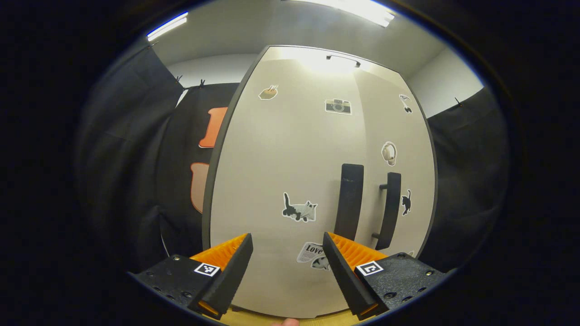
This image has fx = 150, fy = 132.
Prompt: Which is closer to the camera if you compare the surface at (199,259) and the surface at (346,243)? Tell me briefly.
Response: The surface at (199,259) is closer to the camera.

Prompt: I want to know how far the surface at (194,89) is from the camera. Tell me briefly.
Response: I'd estimate 77.3 cm.

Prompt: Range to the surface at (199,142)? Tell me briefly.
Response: I'd estimate 70.6 cm.

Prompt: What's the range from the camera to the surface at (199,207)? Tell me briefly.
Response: It's roughly 64.4 cm from the lens.

